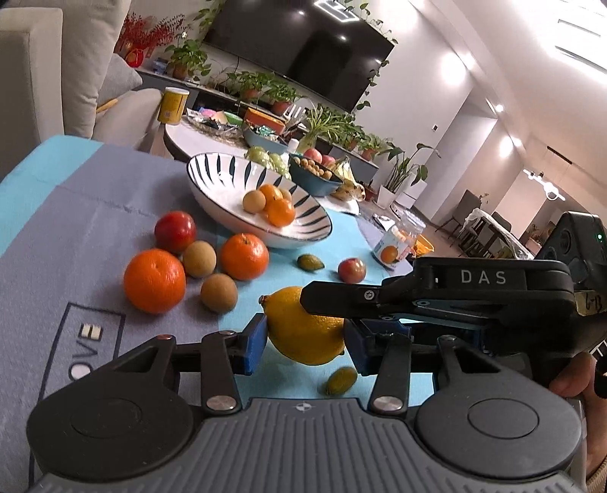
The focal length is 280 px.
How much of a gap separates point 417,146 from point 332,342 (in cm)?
328.4

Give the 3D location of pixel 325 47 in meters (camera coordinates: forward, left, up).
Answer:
(2.106, -0.203, 1.899)

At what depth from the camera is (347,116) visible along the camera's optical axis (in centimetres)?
268.1

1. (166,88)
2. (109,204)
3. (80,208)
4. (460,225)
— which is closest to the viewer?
(80,208)

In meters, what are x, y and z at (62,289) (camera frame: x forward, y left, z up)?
(0.127, 0.148, -0.022)

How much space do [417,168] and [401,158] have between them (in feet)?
0.76

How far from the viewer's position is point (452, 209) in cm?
445.4

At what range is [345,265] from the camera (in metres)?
0.31

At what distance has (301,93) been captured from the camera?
238.1 centimetres

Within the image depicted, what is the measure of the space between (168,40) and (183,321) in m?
2.41

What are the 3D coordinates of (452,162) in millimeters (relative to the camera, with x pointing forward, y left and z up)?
(4004, -2425, 1493)

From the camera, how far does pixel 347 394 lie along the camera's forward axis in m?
0.19

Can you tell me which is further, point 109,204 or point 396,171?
point 396,171

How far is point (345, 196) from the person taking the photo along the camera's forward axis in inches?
38.76

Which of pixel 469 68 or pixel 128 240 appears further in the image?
pixel 469 68

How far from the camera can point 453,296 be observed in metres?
0.10

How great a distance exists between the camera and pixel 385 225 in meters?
1.18

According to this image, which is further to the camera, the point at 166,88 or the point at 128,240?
the point at 166,88

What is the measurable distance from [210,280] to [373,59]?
3.00m

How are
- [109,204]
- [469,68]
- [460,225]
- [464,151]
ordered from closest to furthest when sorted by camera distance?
[109,204], [469,68], [464,151], [460,225]

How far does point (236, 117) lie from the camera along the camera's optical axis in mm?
1105

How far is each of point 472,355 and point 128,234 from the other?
0.23 meters

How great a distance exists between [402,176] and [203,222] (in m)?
3.37
